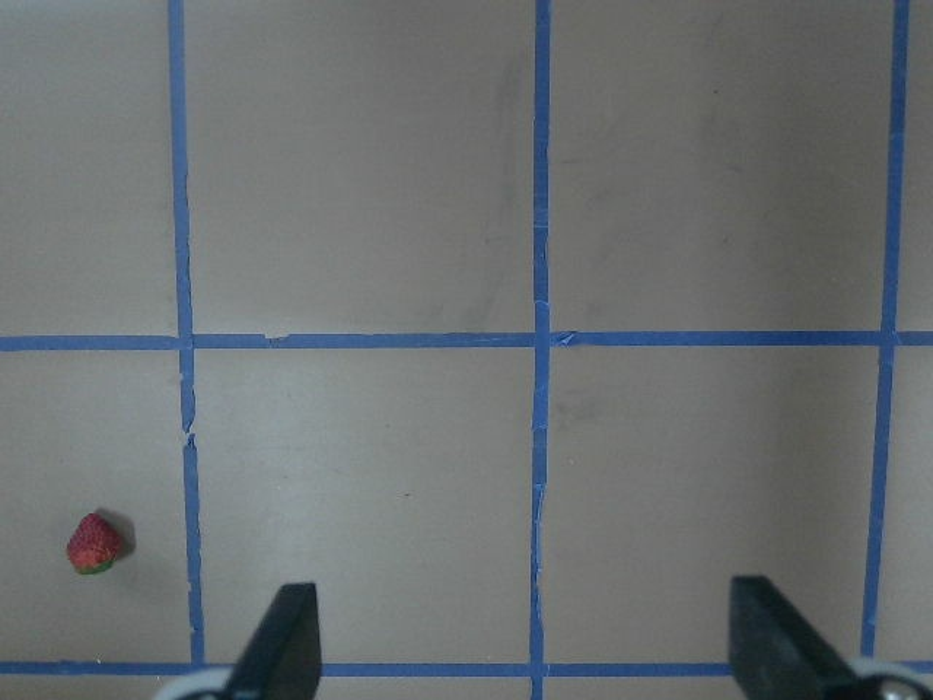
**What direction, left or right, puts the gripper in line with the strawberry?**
left

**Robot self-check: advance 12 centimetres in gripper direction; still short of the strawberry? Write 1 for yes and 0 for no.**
1

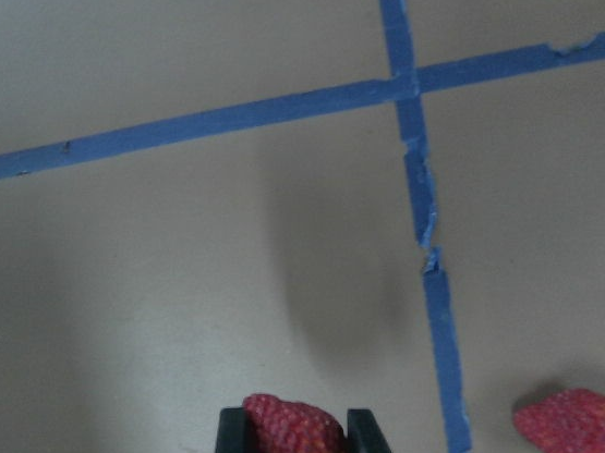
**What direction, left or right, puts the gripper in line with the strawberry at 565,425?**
right

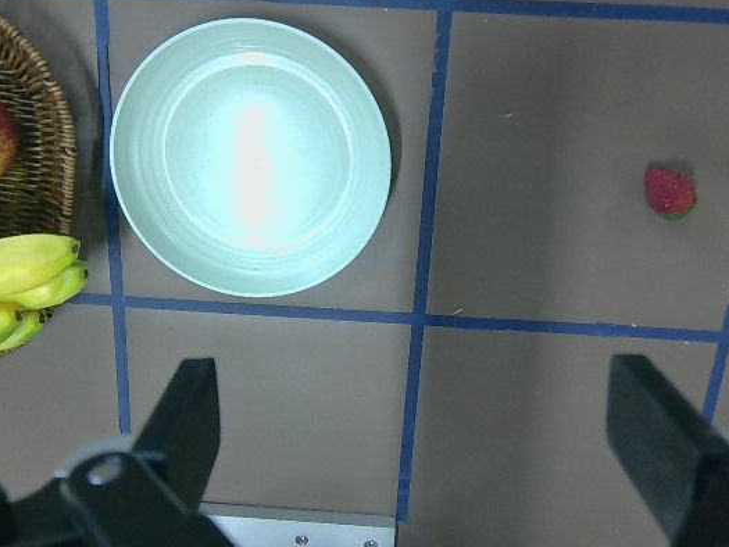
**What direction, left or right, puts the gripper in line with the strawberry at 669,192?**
right

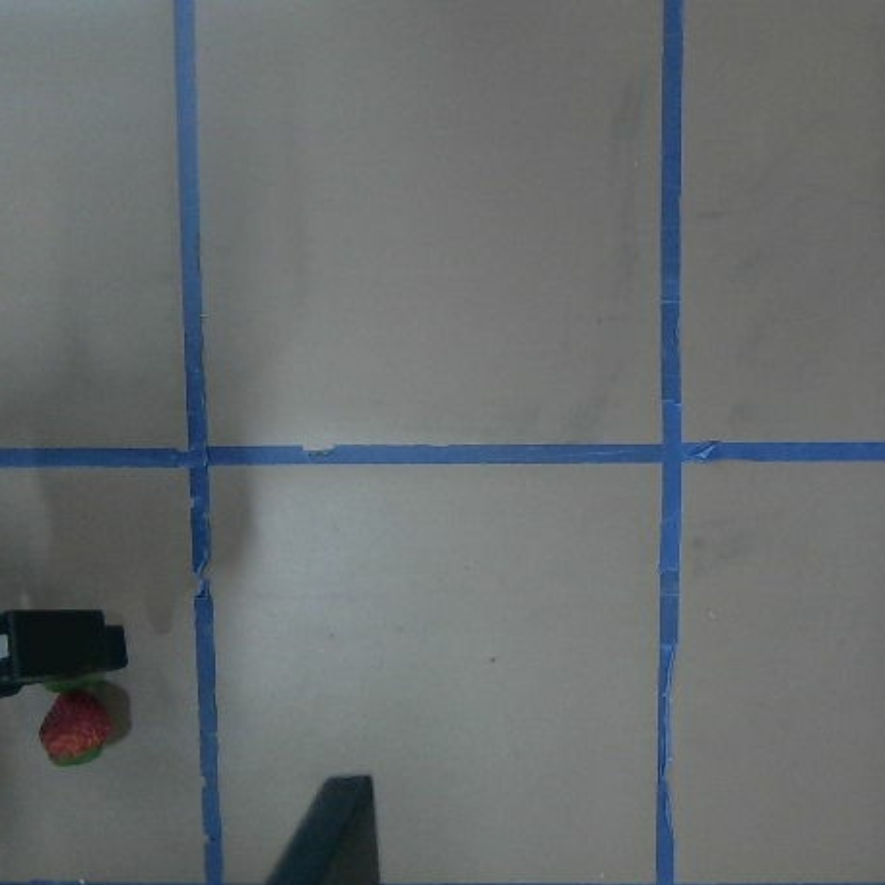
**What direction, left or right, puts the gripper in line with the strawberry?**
left

